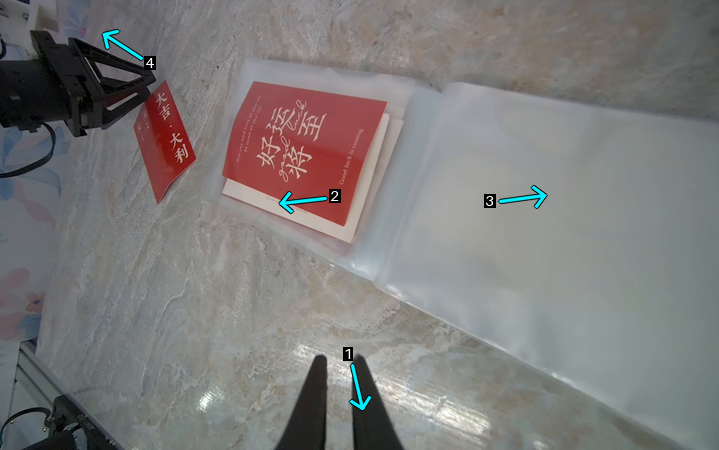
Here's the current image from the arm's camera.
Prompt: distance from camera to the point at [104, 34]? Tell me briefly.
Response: About 556 mm from the camera.

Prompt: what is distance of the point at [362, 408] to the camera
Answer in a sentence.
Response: That's 67 mm.

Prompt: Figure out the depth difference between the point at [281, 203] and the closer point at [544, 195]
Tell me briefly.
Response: Looks like 77 mm.

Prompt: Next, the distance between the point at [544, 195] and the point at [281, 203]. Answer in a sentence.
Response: I'd say 204 mm.

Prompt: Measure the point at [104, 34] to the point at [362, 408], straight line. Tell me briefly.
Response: Straight line: 847 mm.

